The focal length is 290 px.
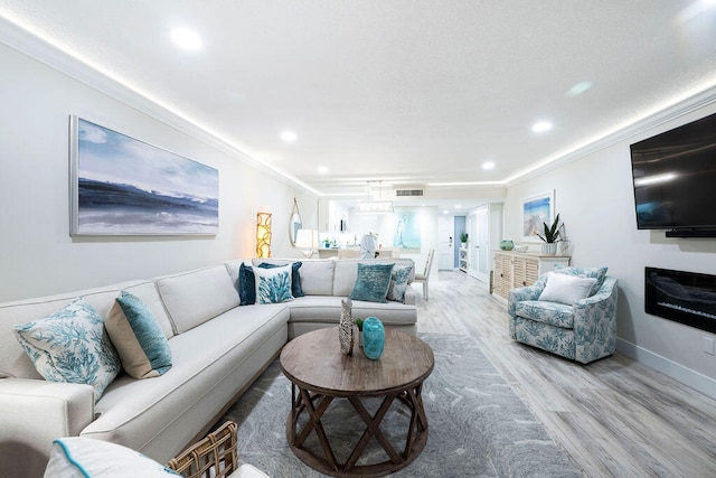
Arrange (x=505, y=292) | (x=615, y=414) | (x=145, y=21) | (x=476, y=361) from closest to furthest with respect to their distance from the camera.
(x=145, y=21) → (x=615, y=414) → (x=476, y=361) → (x=505, y=292)

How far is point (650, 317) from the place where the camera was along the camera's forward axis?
9.20 feet

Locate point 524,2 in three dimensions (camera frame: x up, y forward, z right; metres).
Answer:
(1.20, 1.46, 0.84)

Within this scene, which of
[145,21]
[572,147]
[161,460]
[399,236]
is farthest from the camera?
[399,236]

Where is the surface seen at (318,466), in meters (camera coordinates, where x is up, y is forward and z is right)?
(-1.23, 1.55, -0.21)

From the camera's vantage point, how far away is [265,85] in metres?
2.28

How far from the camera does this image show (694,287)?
2404 mm

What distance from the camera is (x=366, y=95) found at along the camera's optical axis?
2.42 metres

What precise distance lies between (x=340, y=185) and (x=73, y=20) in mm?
5063

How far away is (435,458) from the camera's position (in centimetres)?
163

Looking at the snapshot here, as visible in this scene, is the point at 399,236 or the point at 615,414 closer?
the point at 615,414

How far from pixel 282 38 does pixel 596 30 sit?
6.00 feet

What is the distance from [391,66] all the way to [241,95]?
4.30 feet

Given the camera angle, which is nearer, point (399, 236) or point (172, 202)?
point (172, 202)

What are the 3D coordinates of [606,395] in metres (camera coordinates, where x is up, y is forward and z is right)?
(-1.25, 2.28, 1.98)

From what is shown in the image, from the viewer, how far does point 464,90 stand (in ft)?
7.60

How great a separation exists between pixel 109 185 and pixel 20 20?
0.99 meters

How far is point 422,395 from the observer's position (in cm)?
228

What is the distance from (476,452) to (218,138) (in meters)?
3.83

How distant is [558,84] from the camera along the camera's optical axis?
2.21 metres

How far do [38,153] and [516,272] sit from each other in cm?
552

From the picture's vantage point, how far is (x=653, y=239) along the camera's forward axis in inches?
109

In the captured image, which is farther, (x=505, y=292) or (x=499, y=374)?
(x=505, y=292)
